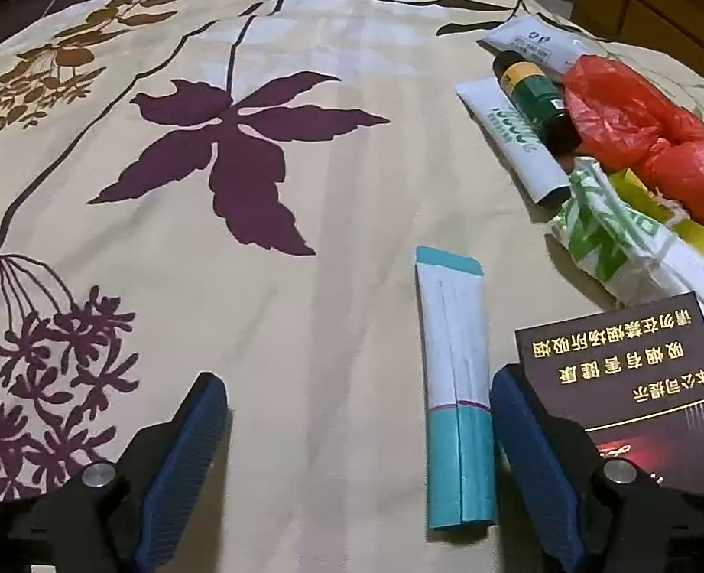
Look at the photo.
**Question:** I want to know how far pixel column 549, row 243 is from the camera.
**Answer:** 163 mm.

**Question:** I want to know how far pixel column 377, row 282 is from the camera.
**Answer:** 153 mm.

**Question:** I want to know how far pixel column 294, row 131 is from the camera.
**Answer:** 198 mm.

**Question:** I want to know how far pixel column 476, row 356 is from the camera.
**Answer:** 131 mm.

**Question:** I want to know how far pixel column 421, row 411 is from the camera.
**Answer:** 128 mm.

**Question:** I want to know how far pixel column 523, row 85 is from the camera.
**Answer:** 195 mm.

